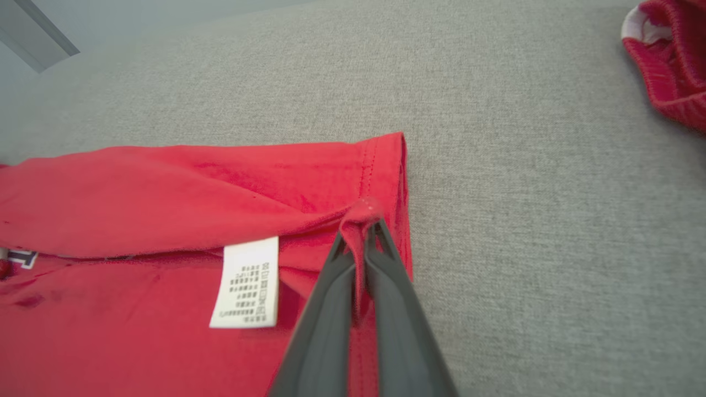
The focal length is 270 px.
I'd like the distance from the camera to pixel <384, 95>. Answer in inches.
6.8 in
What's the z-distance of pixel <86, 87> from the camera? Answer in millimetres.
294 mm
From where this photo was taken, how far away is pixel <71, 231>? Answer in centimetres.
15.4 cm
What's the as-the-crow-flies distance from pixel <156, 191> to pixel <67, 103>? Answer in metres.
0.256 m
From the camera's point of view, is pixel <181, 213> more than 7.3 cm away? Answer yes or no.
yes
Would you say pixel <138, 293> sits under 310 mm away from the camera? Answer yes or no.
yes
